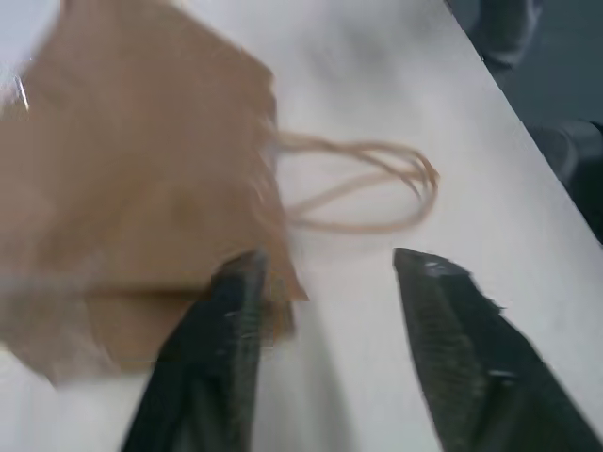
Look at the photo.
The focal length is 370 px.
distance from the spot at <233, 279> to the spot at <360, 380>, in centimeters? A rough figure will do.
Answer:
12
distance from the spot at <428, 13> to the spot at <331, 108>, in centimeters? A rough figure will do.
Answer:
14
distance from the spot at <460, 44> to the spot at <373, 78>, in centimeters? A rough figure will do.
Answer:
8
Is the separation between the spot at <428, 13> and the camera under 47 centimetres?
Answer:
Yes
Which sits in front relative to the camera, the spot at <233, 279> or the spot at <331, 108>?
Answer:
spot at <233, 279>
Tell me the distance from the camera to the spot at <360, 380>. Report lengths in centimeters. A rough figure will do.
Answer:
17
